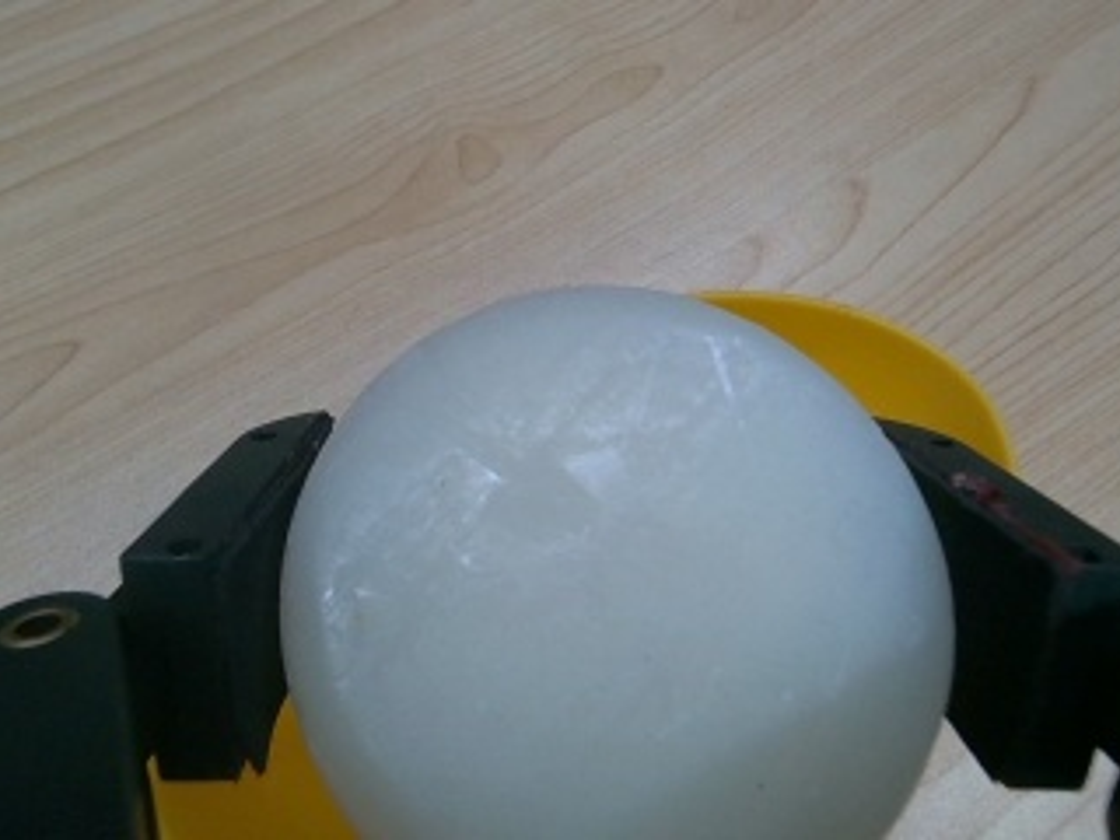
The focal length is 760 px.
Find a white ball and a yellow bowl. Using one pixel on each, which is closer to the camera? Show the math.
White ball: pixel (621, 600), depth: about 6.7 cm
Yellow bowl: pixel (908, 383), depth: about 11.8 cm
Compare the depths: 6.7 < 11.8
Closer to the camera: white ball
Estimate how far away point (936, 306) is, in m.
0.182
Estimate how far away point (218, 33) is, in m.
0.206
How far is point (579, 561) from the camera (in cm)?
6.8
